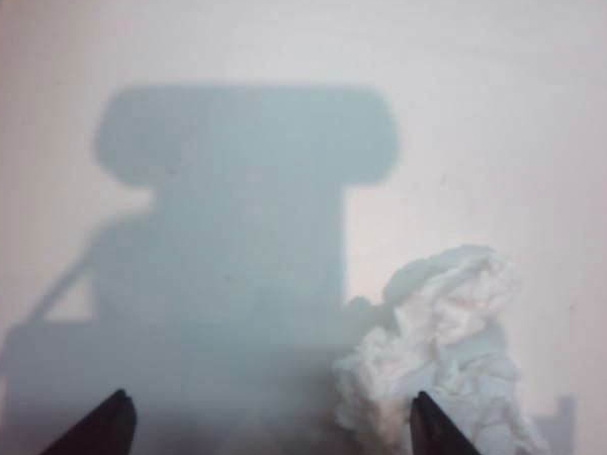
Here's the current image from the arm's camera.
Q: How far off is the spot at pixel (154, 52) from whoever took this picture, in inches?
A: 5.1 in, roughly.
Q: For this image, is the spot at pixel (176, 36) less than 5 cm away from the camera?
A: No.
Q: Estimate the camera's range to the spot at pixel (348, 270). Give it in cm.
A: Roughly 13.0 cm.
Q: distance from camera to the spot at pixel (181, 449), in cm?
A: It's 13.0 cm away.
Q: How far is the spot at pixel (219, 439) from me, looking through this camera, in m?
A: It's 0.130 m away.
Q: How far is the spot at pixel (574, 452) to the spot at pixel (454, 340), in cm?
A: I get 5.0 cm.
